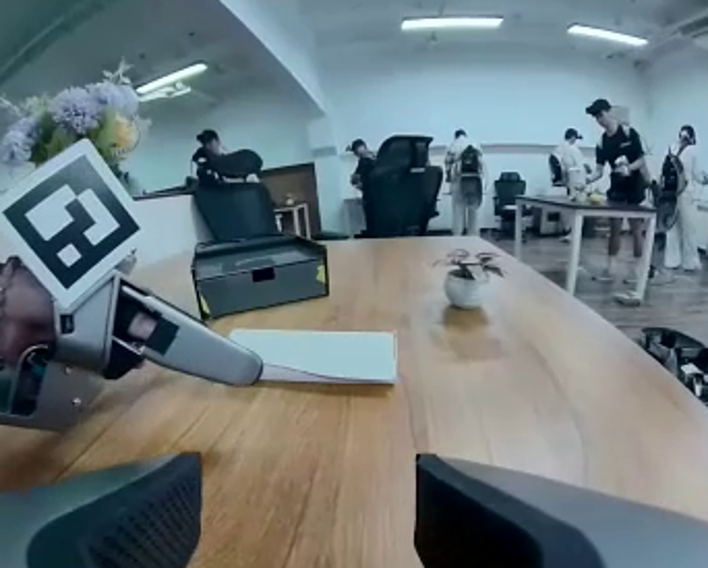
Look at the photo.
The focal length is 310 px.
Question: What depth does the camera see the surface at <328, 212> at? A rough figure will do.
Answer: 505 cm

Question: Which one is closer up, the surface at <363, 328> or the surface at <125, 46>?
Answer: the surface at <363, 328>

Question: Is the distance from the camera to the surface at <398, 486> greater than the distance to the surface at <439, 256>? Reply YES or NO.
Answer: NO

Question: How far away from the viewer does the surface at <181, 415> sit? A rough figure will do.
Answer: 22 cm

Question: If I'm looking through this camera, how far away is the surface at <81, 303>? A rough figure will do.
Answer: 12 cm

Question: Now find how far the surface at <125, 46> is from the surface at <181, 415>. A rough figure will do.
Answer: 497 cm

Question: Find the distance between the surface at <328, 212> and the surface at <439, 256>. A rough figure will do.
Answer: 452 cm

